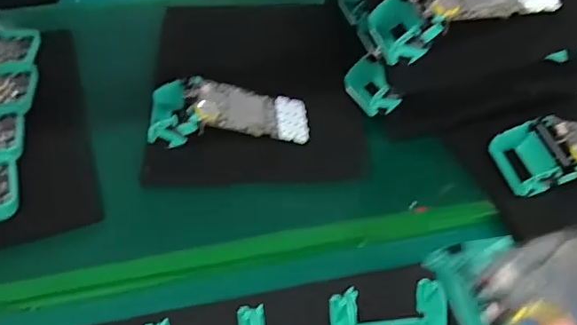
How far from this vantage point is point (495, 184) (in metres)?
0.539

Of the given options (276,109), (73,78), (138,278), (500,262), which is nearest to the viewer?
(500,262)

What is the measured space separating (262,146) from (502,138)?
0.859ft

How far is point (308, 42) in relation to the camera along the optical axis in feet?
2.716

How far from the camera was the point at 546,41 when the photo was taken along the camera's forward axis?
20.65 inches

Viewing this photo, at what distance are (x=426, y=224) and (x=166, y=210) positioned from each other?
11.56 inches

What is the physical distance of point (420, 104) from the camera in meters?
0.577

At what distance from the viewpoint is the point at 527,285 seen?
0.984 feet

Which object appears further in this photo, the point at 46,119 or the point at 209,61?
the point at 209,61

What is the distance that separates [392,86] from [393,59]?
0.225 feet

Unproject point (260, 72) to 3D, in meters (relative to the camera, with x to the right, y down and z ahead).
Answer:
(-0.046, -0.145, 0.819)

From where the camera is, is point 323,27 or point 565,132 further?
point 323,27

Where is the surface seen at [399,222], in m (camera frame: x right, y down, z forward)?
(0.128, 0.070, 0.578)

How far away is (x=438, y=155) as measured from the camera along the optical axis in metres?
0.574

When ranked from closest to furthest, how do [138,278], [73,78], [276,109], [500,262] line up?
1. [500,262]
2. [138,278]
3. [276,109]
4. [73,78]

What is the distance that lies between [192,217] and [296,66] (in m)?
0.381

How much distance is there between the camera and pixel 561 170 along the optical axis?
1.611ft

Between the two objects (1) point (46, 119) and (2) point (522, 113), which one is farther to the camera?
(2) point (522, 113)

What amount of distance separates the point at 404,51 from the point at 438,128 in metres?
0.110

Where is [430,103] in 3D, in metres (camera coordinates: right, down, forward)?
(0.160, -0.066, 0.575)

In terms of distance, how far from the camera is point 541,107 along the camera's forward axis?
26.23 inches

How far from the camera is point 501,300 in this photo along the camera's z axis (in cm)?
30.6

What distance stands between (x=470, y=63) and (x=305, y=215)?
0.245 metres
